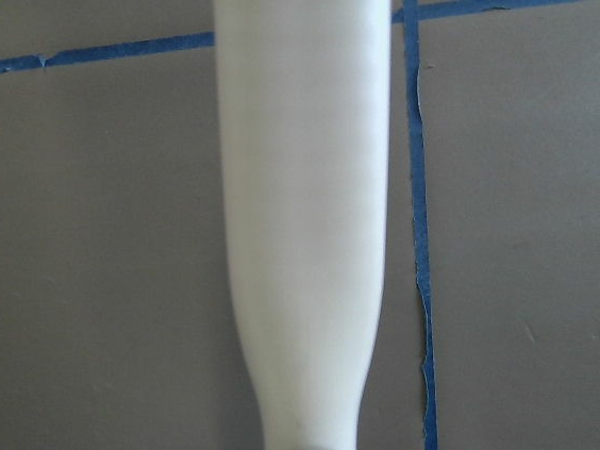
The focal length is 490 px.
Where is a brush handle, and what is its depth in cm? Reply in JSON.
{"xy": [303, 66], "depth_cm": 10.3}
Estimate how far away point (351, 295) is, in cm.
11.0
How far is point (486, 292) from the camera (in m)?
0.370
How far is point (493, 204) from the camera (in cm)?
36.0
